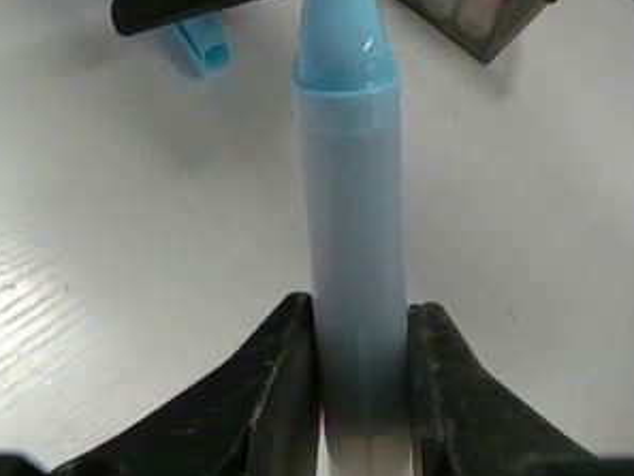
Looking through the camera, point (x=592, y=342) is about 420 mm away.
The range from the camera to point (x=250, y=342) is 118 mm.
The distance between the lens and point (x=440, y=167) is 436 mm.
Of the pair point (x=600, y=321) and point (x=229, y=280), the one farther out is point (x=600, y=321).
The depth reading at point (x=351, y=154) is 110 mm.
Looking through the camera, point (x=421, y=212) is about 412 mm away.
